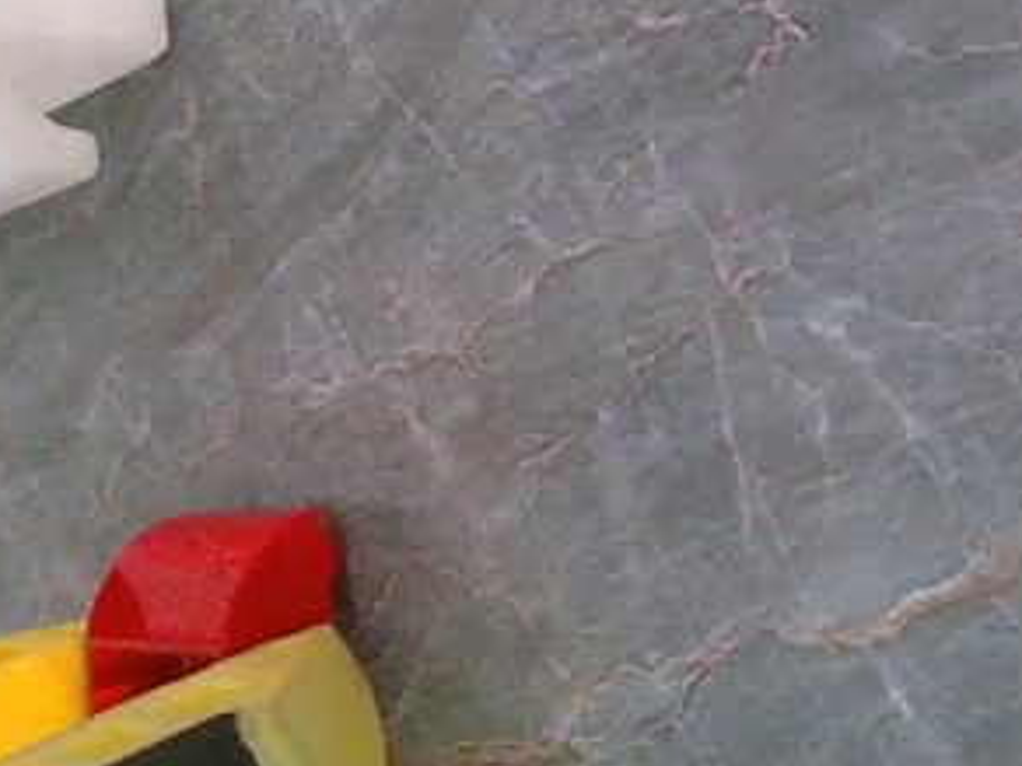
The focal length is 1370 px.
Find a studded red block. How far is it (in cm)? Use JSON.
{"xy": [211, 585], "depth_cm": 18.4}
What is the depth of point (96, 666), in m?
0.20
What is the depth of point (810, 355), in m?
0.15
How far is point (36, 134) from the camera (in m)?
0.19
